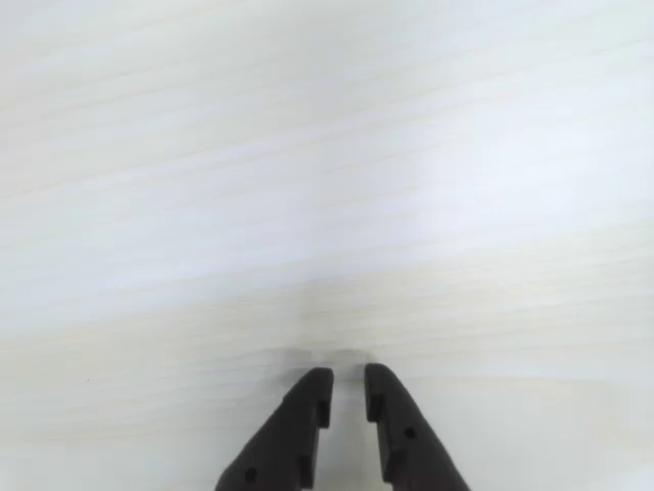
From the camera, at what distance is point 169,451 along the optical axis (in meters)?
0.14

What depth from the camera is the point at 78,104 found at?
139mm

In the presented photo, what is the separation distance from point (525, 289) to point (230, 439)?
0.380 ft

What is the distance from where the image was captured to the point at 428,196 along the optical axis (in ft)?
0.40

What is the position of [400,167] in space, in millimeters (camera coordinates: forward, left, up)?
(121, -35, 35)

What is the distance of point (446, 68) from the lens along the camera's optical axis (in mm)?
119

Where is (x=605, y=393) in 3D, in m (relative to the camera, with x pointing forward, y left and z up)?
(0.114, -0.099, -0.040)

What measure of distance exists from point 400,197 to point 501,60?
5.5 centimetres

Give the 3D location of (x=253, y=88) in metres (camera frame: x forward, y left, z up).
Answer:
(0.128, 0.016, 0.065)

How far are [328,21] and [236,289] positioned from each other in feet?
0.33

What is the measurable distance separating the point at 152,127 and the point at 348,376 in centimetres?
11.7

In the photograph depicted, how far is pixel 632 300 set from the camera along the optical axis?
4.41 inches

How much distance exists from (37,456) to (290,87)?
0.18 metres

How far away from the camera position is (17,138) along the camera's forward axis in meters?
0.14

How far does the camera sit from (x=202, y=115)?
131mm

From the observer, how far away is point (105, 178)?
137 mm

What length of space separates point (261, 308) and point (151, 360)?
0.05 meters

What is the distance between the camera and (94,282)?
0.14 metres
